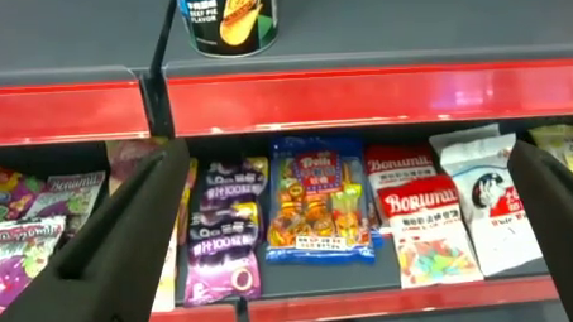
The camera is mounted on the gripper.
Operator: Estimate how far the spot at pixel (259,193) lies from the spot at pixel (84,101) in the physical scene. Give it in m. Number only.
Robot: 0.41
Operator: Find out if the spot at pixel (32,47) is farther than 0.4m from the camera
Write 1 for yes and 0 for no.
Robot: 0
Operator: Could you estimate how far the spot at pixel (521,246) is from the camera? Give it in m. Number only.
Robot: 0.60
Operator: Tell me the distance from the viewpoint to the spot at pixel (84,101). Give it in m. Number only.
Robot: 0.29
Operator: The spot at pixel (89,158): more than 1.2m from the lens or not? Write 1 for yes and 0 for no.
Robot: 0
